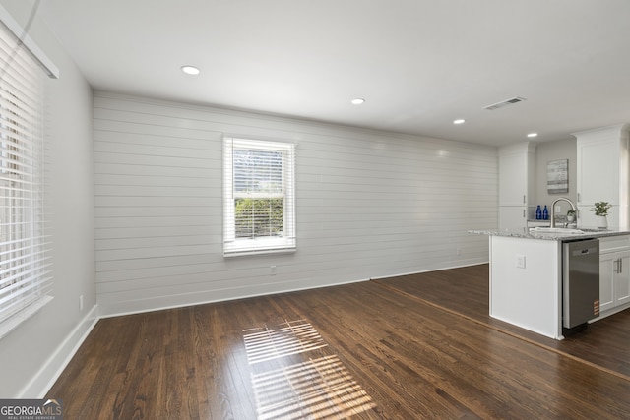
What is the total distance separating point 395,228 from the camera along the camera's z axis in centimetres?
523

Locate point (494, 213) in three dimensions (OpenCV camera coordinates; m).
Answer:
(4.16, 0.09, 6.49)

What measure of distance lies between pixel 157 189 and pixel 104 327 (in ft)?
5.38

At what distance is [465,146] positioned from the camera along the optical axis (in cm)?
602

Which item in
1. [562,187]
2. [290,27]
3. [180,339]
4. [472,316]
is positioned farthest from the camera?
[562,187]

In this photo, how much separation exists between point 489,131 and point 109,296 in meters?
6.45

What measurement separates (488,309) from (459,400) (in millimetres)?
2040

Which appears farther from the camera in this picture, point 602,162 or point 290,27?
point 602,162

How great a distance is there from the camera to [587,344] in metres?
2.58

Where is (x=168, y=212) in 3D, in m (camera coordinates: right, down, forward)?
(-1.89, 0.04, 3.61)

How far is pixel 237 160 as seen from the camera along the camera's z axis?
13.2 ft

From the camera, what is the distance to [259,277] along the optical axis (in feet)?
13.5

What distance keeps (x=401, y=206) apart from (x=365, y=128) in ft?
5.22

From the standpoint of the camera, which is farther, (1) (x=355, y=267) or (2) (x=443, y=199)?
(2) (x=443, y=199)

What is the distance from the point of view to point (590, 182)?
5004 mm

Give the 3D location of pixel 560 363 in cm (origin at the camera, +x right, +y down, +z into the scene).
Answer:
(199, 124, 227)

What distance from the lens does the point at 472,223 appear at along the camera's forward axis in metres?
6.14

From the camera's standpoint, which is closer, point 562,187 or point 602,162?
point 602,162

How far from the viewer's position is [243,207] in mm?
4039

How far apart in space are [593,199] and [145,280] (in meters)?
7.29

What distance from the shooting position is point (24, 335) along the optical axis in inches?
69.2

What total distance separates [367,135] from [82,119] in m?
3.97

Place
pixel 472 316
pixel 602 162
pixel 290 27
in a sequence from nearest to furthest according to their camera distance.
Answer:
pixel 290 27, pixel 472 316, pixel 602 162
